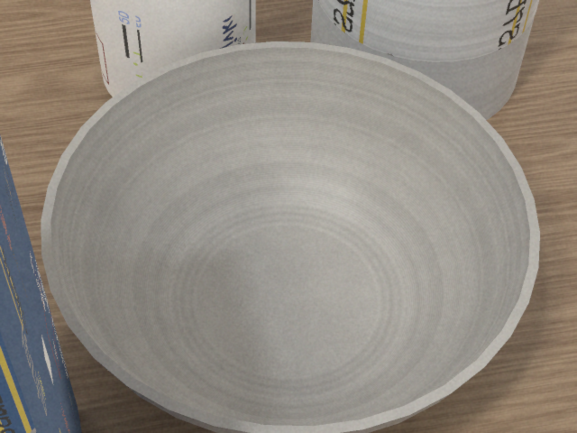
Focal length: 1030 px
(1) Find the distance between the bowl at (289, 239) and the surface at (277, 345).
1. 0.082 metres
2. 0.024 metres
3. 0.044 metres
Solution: 3. 0.044 metres
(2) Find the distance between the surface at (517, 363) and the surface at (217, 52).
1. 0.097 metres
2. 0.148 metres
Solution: 2. 0.148 metres
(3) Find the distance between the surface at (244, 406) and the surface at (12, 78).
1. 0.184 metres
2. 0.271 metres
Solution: 1. 0.184 metres
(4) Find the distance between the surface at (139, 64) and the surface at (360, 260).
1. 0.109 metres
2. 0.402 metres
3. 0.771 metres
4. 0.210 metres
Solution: 1. 0.109 metres
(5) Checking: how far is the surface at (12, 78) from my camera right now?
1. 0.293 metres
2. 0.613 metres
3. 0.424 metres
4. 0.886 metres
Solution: 3. 0.424 metres
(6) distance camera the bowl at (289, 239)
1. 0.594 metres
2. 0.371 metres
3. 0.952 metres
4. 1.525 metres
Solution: 2. 0.371 metres
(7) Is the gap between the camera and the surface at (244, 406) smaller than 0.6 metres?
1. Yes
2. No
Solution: 1. Yes
